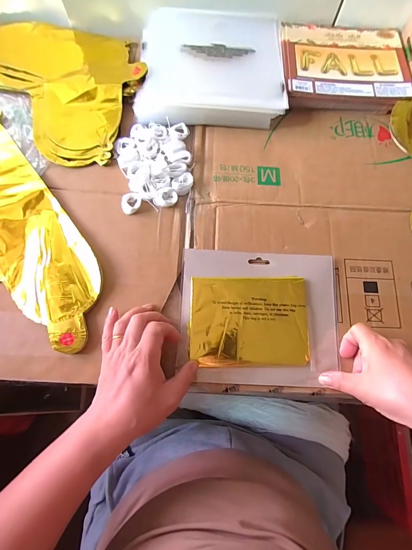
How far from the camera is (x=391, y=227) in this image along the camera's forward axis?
40.3cm

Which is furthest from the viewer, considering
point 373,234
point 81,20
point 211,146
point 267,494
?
point 81,20

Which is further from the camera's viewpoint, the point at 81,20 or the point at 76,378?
the point at 81,20

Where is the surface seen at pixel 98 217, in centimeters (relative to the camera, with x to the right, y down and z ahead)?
(-14.6, -7.8, 39.8)

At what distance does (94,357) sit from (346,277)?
13.19 inches

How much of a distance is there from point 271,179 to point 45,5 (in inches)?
20.28

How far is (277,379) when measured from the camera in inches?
13.63

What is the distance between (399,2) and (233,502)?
31.84 inches

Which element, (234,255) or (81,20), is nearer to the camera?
(234,255)

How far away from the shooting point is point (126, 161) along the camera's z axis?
0.424 m

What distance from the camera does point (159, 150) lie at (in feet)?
1.409

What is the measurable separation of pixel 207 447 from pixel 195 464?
33mm

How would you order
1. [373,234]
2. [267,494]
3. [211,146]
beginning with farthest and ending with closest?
[211,146] → [373,234] → [267,494]

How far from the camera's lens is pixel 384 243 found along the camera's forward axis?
39.7cm

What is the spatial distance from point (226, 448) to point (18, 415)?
0.691 m

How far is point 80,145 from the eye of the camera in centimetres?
43.4

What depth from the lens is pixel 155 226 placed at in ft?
1.308

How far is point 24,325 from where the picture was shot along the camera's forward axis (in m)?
0.351

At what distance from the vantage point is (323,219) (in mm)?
405

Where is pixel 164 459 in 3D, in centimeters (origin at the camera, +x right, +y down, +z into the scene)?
(-5.6, 25.0, 39.3)

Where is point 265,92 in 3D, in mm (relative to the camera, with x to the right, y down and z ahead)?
(90, -276, 445)

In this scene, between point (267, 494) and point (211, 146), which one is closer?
point (267, 494)

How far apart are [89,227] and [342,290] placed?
0.343 m
